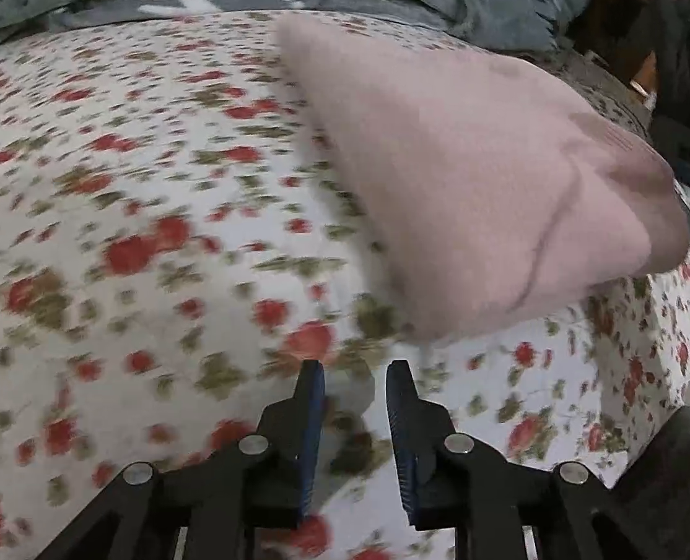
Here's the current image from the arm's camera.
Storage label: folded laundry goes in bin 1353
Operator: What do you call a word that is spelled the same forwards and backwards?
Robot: A palindrome
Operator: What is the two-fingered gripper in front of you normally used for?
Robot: It is used for grasping and holding objects.
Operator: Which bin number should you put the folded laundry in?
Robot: The folded laundry should go in bin 1353.
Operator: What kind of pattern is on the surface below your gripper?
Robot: Red flowers with green leaves
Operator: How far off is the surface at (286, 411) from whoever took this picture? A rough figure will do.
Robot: approximately 91 mm
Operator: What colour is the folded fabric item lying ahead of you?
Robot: Pale pink
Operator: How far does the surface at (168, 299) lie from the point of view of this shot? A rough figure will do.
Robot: approximately 133 mm
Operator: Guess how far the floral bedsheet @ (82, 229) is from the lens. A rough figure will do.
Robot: approximately 141 mm
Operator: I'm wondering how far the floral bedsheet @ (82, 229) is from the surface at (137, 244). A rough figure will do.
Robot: approximately 33 mm
